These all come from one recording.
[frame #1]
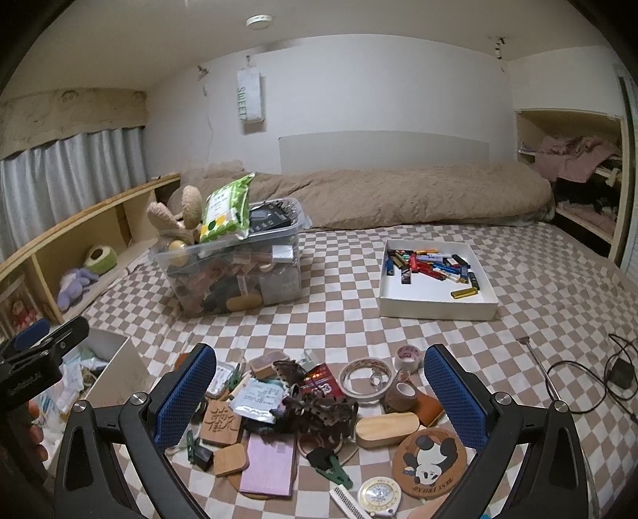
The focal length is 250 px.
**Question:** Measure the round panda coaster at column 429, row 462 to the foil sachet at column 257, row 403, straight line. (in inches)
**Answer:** 9.7

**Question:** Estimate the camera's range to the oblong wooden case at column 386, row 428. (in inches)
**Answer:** 10.6

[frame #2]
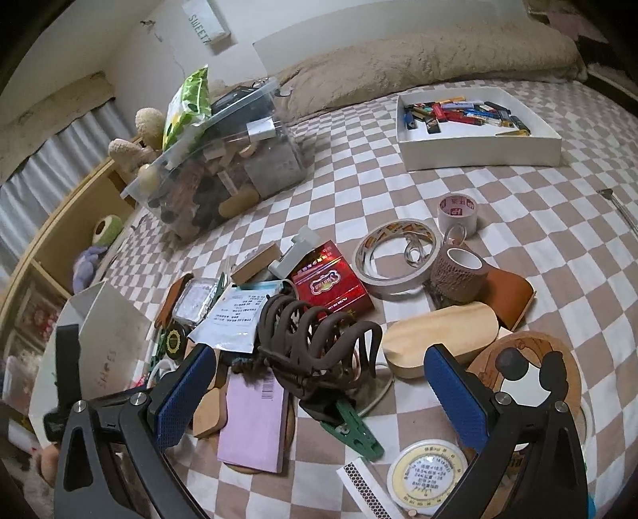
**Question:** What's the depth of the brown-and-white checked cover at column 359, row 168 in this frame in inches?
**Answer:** 15.2

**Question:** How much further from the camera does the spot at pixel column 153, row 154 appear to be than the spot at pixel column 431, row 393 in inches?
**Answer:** 7.8

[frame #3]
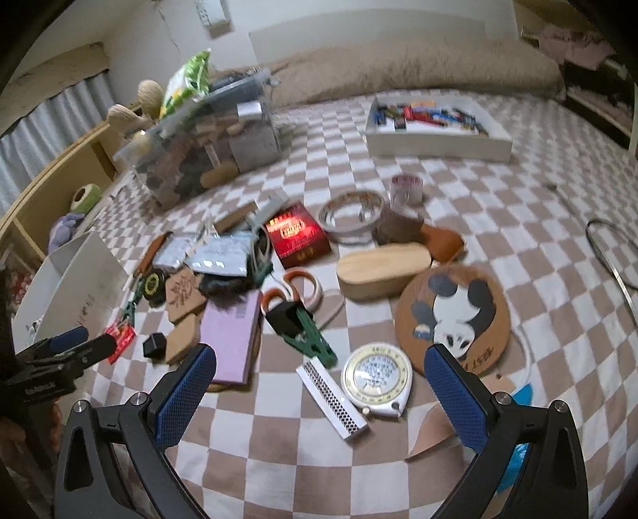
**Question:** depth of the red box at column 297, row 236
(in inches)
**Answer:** 10.5

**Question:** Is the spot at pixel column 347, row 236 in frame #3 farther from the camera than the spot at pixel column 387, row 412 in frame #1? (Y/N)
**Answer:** N

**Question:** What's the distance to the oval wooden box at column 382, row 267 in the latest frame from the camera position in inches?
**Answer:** 8.2

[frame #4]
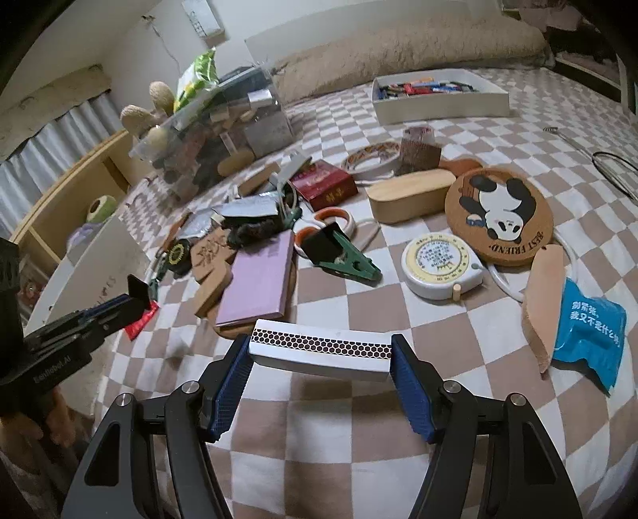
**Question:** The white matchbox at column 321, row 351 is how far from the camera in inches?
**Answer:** 4.1

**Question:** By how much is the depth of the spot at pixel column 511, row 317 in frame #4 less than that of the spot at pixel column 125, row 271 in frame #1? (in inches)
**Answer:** 24.9

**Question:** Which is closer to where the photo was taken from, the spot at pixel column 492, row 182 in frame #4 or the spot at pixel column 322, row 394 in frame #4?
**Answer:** spot at pixel column 322, row 394 in frame #4

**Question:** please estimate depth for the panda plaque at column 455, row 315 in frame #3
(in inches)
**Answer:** 6.7

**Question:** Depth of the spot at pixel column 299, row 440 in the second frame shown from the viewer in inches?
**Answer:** 6.4

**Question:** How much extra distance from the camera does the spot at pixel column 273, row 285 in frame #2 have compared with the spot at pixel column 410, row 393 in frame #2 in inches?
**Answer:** 4.1

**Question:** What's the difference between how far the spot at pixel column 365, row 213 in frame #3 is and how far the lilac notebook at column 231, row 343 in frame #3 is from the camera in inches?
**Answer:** 3.7

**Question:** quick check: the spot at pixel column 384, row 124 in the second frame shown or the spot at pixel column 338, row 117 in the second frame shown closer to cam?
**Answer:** spot at pixel column 384, row 124 in the second frame shown

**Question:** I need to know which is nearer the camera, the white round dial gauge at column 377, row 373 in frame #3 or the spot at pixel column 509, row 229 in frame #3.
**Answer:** white round dial gauge at column 377, row 373 in frame #3

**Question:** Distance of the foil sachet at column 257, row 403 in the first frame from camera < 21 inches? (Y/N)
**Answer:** Y

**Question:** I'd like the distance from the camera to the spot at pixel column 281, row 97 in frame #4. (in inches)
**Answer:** 31.0

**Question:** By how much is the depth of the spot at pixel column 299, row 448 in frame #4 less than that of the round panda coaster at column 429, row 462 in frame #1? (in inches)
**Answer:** 4.1

